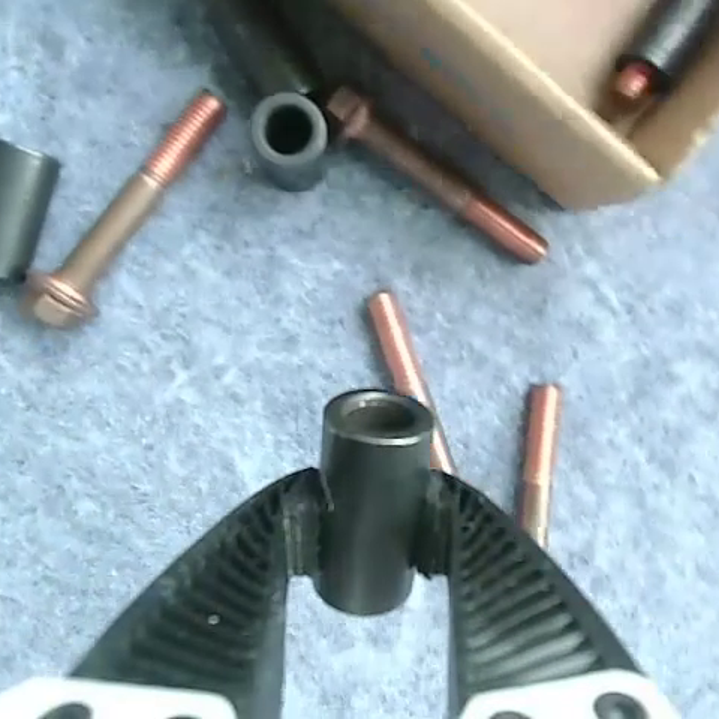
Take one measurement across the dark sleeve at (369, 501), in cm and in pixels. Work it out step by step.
True size: about 1.5 cm
Edges: (325, 497), (419, 507)
Size in the image = sqrt((419 - 325)^2 + (507 - 497)^2) = 95 px
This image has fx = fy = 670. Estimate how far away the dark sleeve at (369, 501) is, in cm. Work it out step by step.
Distance from the camera = focal length * true size / size in the image = 670 * 1.5 / 95 = 10.6 cm
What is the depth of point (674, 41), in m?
0.182
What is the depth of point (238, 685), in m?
0.078
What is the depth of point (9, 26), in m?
0.179
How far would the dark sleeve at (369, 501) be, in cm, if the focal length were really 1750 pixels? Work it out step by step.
Distance from the camera = focal length * true size / size in the image = 1750 * 1.5 / 95 = 27.6 cm
